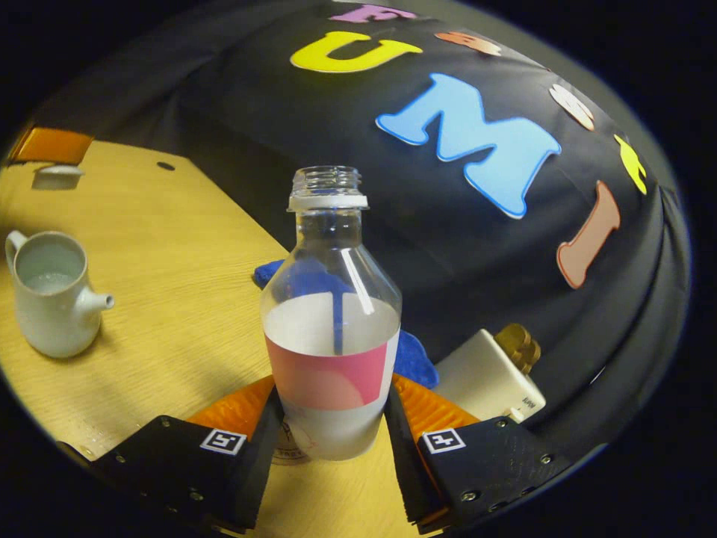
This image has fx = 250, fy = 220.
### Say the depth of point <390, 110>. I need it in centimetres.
About 40.8 centimetres from the camera.

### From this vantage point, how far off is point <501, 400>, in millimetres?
It's roughly 201 millimetres from the lens.

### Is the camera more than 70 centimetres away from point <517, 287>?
no

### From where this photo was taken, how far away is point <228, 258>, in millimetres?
It's 352 millimetres away.

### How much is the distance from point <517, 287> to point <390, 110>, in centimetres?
It comes to 49.8 centimetres.

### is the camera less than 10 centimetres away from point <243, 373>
no

